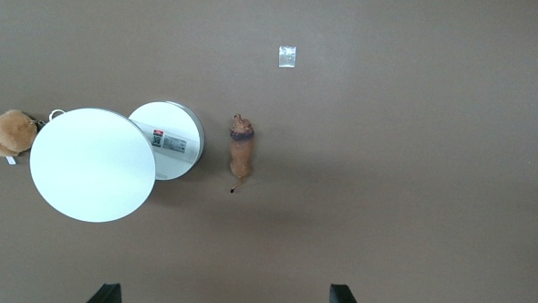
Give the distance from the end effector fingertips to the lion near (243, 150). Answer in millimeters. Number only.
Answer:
350
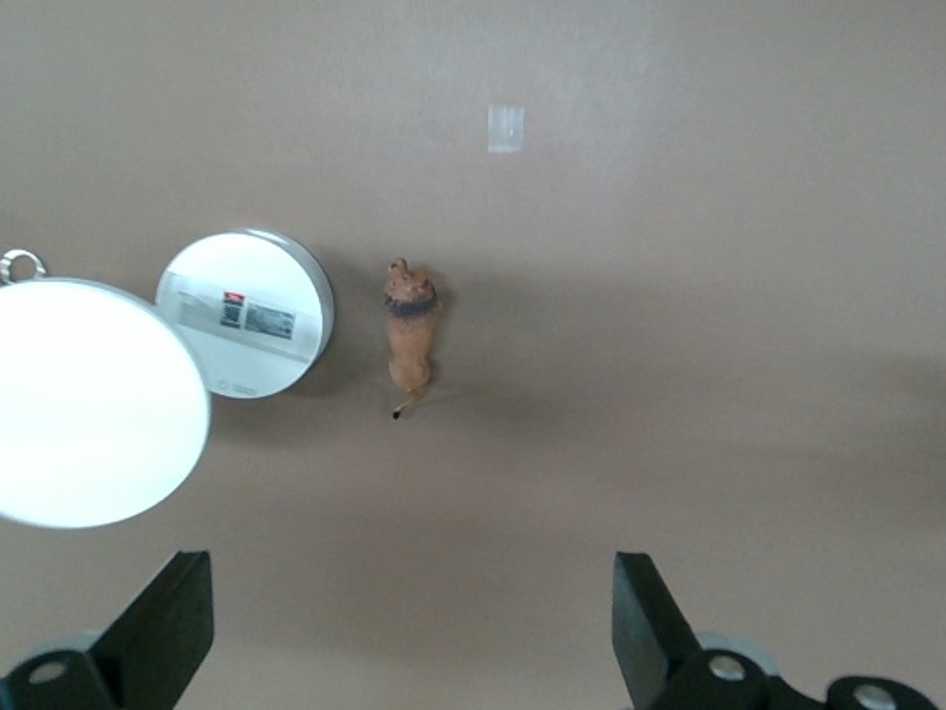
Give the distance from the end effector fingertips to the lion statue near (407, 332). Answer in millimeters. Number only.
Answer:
288
